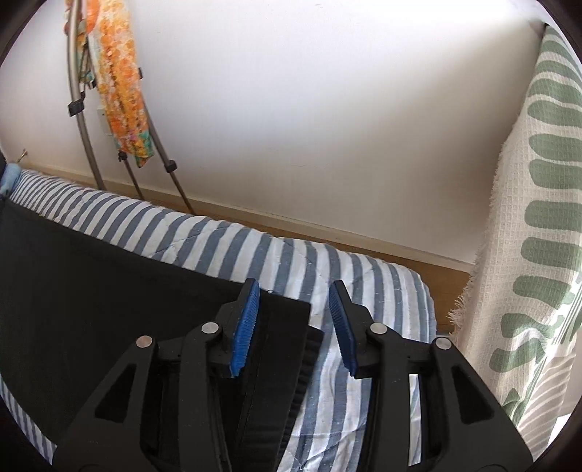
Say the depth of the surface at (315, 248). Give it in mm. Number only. 200
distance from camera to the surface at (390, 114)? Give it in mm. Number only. 301
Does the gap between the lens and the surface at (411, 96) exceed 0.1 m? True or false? true
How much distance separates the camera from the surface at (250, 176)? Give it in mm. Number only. 475
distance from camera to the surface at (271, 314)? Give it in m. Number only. 0.13
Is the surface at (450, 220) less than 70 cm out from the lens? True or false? true
